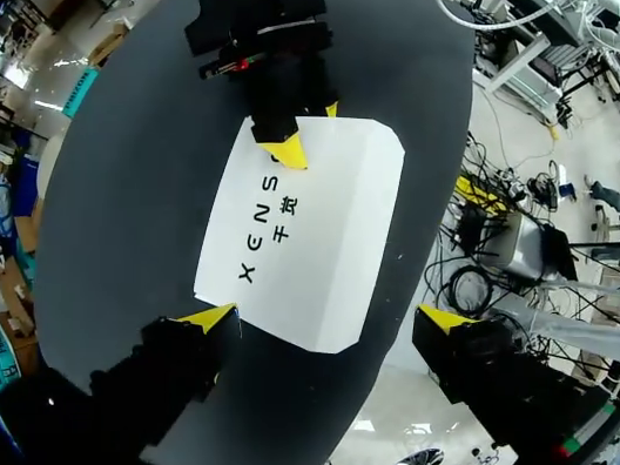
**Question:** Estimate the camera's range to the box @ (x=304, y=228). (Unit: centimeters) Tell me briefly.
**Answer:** The range from the camera to the box @ (x=304, y=228) is 19.5 centimeters.

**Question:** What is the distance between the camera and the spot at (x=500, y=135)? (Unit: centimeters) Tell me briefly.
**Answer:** The spot at (x=500, y=135) appears at a camera distance of 103.5 centimeters.

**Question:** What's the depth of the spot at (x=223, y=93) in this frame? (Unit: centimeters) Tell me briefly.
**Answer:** The spot at (x=223, y=93) lies at roughly 27.9 centimeters from the camera.

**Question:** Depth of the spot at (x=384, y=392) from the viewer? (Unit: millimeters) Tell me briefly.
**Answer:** In this image, the depth of the spot at (x=384, y=392) is roughly 994 millimeters.

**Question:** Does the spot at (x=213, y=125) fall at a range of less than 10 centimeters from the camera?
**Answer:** no

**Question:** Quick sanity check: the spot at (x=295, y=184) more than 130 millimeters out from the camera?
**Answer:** yes

